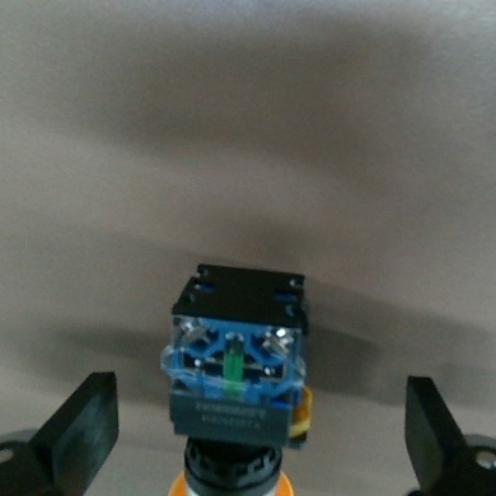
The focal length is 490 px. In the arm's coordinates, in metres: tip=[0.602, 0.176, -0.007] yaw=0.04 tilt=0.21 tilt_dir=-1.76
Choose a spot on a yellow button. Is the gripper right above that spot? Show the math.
Yellow button: pixel (233, 379)
Going straight down, the gripper lands at: (265, 387)
Offset right in the image ≈ -0.004 m
Offset up in the image ≈ 0.027 m
Image right, in the arm's axes = (cos(yaw), sin(yaw)) = (cos(0.04), sin(0.04)) = (0.999, 0.040)
Image up, in the arm's axes = (-sin(yaw), cos(yaw)) = (-0.040, 0.999)
Move = offset right × image right + offset up × image up = -0.004 × (0.999, 0.040) + 0.027 × (-0.040, 0.999) = (-0.005, 0.027) m
Goal = tip + move = (0.602, 0.176) + (-0.005, 0.027) = (0.597, 0.203) m
Distance to move = √((-0.005)² + 0.027²) = 0.027 m
Lined up (within 0.02 m)? 0.027 ≥ 0.02, so no
